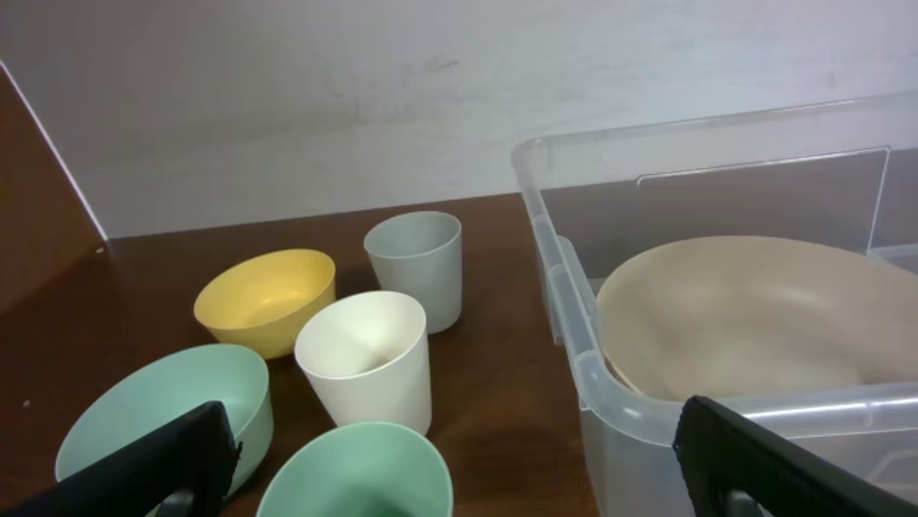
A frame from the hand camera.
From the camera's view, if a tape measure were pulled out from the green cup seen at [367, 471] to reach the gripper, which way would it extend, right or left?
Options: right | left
right
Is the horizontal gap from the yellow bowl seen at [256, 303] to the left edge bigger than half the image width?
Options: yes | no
no
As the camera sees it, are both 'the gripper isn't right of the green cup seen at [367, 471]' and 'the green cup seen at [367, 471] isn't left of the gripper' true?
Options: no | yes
no
